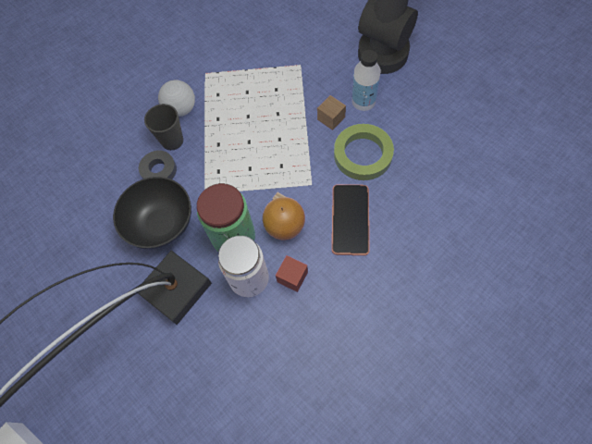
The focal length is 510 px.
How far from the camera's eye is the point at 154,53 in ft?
3.732

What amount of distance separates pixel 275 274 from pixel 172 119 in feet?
1.240

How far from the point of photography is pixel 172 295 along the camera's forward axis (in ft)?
2.862

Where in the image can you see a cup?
(163, 121)

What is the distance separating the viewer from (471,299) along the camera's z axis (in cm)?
87.9

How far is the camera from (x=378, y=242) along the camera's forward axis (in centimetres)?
92.9

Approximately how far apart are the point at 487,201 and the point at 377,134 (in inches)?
9.56

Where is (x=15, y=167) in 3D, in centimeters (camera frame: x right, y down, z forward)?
(-57.4, -11.1, 103.3)

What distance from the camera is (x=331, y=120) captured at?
1.004 metres

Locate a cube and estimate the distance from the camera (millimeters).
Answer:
[291, 273], 870 millimeters

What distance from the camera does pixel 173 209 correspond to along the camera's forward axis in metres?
0.971

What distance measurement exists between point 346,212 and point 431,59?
16.28 inches

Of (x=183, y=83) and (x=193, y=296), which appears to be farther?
(x=183, y=83)

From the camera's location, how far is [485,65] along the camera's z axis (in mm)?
1080

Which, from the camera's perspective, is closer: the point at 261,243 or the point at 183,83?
the point at 261,243

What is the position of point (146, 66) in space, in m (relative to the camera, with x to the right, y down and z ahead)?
(-0.332, -0.347, 1.124)

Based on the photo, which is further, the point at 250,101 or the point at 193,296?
the point at 250,101

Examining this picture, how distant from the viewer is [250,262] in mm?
791

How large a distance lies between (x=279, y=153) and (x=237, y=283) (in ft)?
1.035
